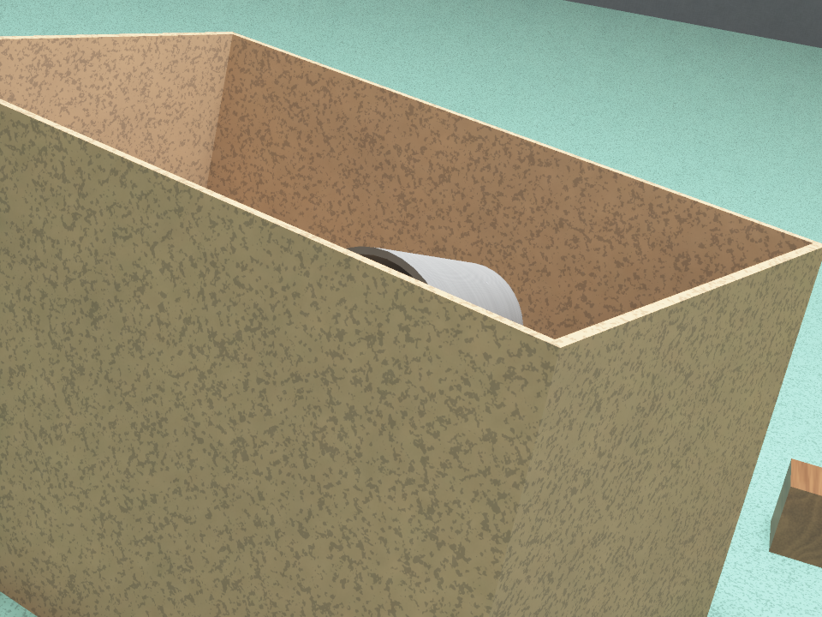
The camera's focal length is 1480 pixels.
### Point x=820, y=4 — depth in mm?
Point x=820, y=4 is at a depth of 3353mm.

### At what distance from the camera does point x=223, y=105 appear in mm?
From the viewpoint of this photo, point x=223, y=105 is 890mm away.

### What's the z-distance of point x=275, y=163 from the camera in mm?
From where the picture was taken, point x=275, y=163 is about 874mm away.

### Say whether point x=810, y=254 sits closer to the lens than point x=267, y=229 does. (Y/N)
N

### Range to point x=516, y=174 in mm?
The image puts point x=516, y=174 at a depth of 782mm.

